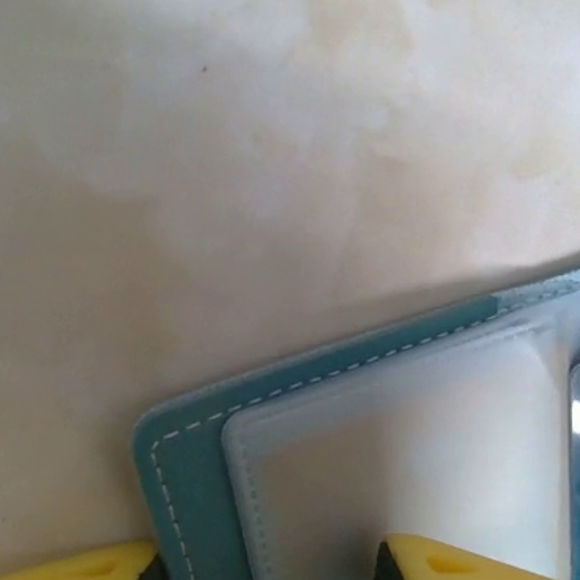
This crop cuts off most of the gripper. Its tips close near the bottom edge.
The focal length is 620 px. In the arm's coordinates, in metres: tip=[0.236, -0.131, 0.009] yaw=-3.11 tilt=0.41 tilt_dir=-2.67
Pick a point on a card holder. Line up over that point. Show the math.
Card holder: pixel (422, 426)
Spot straight below the gripper: (273, 561)
Offset right in the picture ≈ 0.024 m
Offset up in the picture ≈ 0.019 m
Picture right, in the arm's axes = (cos(yaw), sin(yaw)) = (cos(-3.11), sin(-3.11)) = (-1.000, -0.032)
Picture up, in the arm's axes = (-sin(yaw), cos(yaw)) = (0.032, -1.000)
Move = offset right × picture right + offset up × picture up = 0.024 × (-1.000, -0.032) + 0.019 × (0.032, -1.000) = (-0.023, -0.020) m
New position = tip + move = (0.236, -0.131) + (-0.023, -0.020) = (0.213, -0.151) m
Length of the move = √((-0.023)² + (-0.020)²) = 0.030 m
Lined up to begin with (within 0.02 m)? 0.030 ≥ 0.02, so no
